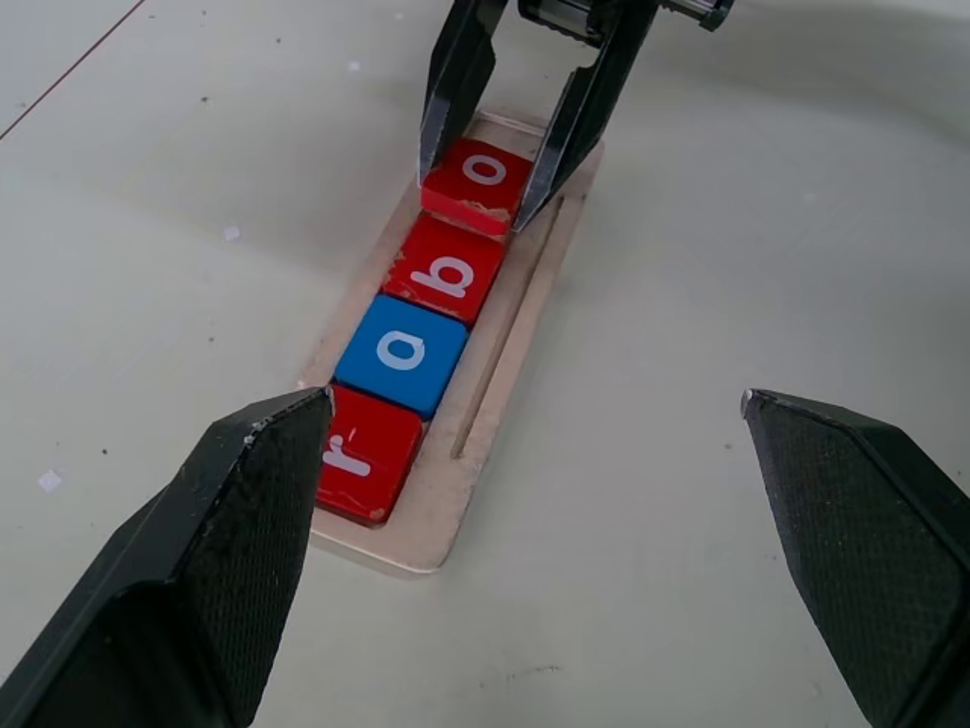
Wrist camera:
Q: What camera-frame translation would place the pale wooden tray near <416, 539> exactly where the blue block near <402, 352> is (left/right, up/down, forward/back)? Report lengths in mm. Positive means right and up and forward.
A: -6, 51, 19
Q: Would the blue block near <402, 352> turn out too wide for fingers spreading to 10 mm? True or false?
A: True
